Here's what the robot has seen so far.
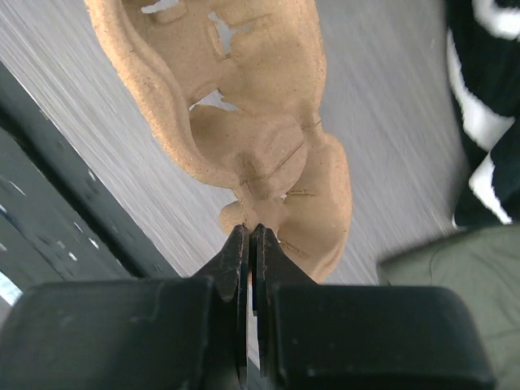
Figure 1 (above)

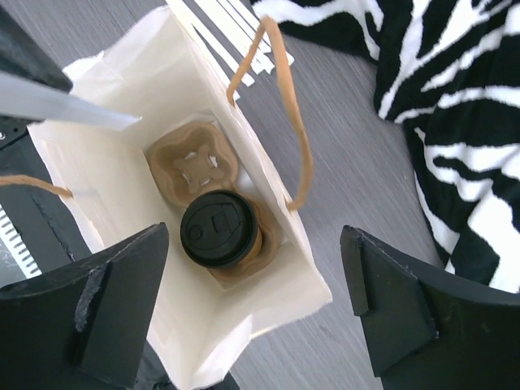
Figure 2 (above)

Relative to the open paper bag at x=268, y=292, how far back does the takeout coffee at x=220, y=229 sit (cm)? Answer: 6.1cm
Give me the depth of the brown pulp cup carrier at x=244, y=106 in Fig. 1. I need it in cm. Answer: 15.0cm
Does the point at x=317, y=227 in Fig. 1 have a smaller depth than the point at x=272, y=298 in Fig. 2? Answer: yes
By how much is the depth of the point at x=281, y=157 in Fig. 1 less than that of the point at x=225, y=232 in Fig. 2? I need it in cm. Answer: 19.4cm
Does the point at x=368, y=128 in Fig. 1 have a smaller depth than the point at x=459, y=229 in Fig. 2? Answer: yes
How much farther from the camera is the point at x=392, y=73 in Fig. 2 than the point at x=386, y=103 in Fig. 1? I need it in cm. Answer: 6.1cm
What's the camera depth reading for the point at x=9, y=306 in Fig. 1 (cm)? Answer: 35.1cm
